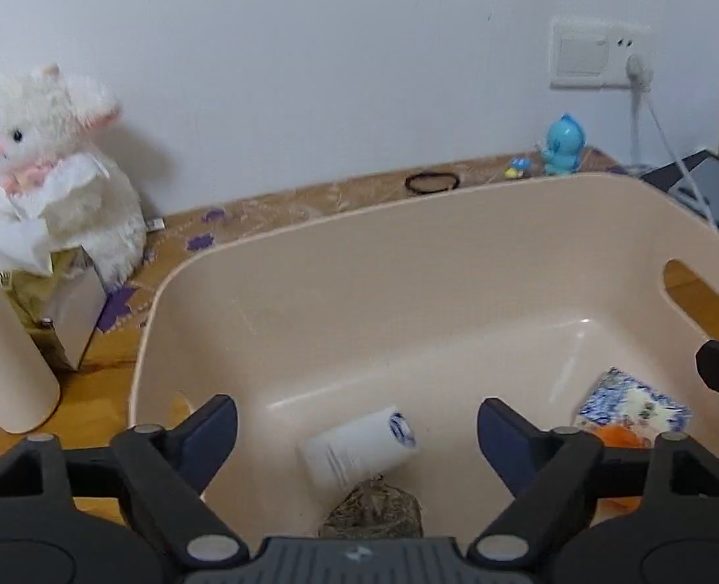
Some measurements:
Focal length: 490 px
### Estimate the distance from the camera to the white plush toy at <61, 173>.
37.1 centimetres

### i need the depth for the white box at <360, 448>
26.1 centimetres

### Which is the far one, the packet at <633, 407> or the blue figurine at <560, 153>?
the blue figurine

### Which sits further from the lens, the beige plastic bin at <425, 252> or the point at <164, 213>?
the point at <164, 213>

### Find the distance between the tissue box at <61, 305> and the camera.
34.6 centimetres

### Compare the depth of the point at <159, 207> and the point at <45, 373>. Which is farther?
the point at <159, 207>

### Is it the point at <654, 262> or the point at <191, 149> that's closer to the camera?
the point at <654, 262>

